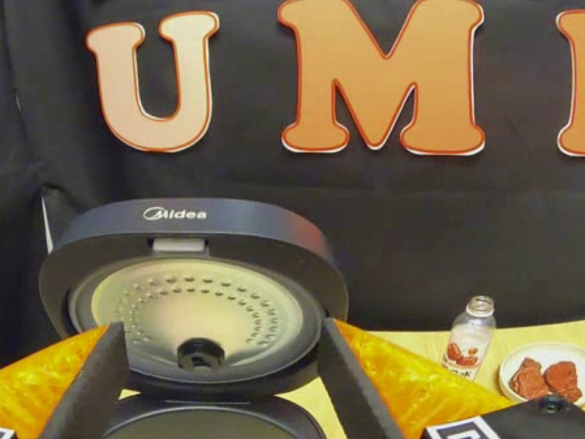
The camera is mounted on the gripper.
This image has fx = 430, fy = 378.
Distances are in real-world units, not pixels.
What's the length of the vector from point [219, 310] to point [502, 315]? 64.7 cm
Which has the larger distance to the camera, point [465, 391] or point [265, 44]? point [265, 44]
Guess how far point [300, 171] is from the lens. 76.9 cm
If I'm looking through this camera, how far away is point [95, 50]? 81.3 cm
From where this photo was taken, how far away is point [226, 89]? 75.4 cm
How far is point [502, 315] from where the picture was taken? 73.3 cm
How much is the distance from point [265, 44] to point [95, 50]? 43.1 cm
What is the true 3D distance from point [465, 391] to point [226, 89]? 75.4 cm
